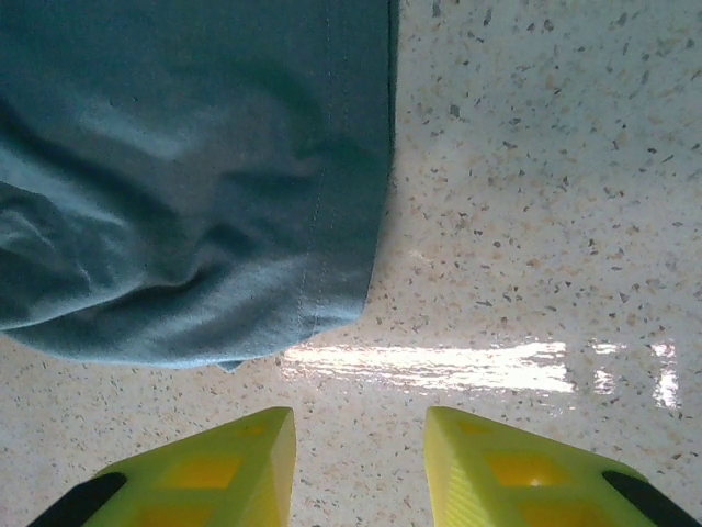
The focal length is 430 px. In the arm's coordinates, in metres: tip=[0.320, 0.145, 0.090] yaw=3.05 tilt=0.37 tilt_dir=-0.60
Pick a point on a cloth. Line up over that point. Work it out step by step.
Cloth: at (195, 148)
Where the gripper would land: (424, 304)
Offset right in the picture: about -0.090 m
Offset up in the picture: about 0.058 m
Picture right, in the arm's axes = (cos(yaw), sin(yaw)) = (cos(3.05), sin(3.05)) = (-0.996, 0.091)
Picture up, in the arm's axes = (-sin(yaw), cos(yaw)) = (-0.091, -0.996)
Move = offset right * picture right + offset up * picture up = -0.090 * (-0.996, 0.091) + 0.058 * (-0.091, -0.996) = (0.084, -0.066) m
New position = tip + move = (0.320, 0.145) + (0.084, -0.066) = (0.404, 0.079) m
Distance to move = sqrt(0.084^2 + (-0.066)^2) = 0.107 m
Lined up already (within 0.02 m)? 0.107 >= 0.02, so no
